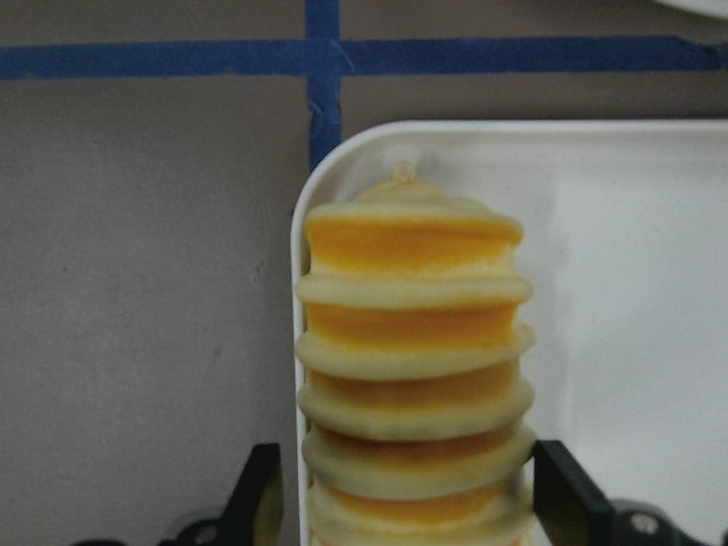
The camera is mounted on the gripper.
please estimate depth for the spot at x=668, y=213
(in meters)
I'd estimate 0.160 m.
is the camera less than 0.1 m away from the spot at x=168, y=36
No.
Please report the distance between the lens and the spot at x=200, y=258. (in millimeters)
Around 171 mm.
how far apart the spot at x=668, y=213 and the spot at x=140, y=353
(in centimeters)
roughly 17.4 cm
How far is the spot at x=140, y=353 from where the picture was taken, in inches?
Looks like 7.0 in.
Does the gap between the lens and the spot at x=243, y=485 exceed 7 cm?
Yes.
